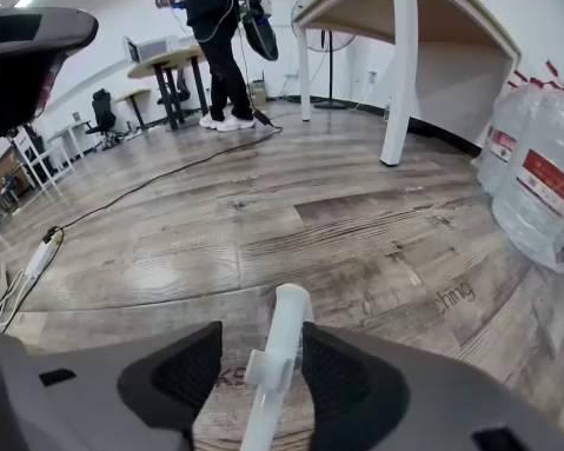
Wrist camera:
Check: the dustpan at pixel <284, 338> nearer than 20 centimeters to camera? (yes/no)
Yes
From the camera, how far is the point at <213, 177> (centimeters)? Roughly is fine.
About 57 centimeters
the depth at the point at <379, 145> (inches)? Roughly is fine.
About 31 inches
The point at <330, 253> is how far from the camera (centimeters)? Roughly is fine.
About 31 centimeters
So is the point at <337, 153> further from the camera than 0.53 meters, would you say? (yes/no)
Yes
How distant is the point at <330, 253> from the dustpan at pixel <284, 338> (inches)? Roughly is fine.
About 9 inches
